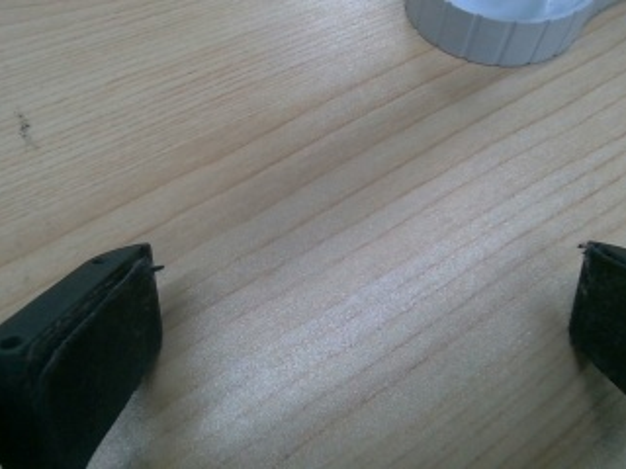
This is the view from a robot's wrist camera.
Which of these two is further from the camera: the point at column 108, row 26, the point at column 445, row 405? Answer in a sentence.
In this photo, of the point at column 108, row 26 and the point at column 445, row 405, the more distant one is the point at column 108, row 26.
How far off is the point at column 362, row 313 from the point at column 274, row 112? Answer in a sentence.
The 3D distance between the point at column 274, row 112 and the point at column 362, row 313 comes to 2.5 inches.
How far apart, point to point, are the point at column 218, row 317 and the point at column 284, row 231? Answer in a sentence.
Measured in 3D, the distance from the point at column 218, row 317 to the point at column 284, row 231 is 1.0 inches.
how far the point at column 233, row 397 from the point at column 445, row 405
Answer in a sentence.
The direct distance between the point at column 233, row 397 and the point at column 445, row 405 works out to 1.7 inches.
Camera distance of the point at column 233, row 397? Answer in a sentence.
The z-distance from the camera to the point at column 233, row 397 is 3.5 inches.
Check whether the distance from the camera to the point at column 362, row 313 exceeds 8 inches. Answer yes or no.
no
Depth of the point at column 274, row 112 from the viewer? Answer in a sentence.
The depth at the point at column 274, row 112 is 4.9 inches.
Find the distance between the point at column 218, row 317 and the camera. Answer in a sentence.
The point at column 218, row 317 has a depth from the camera of 3.8 inches.
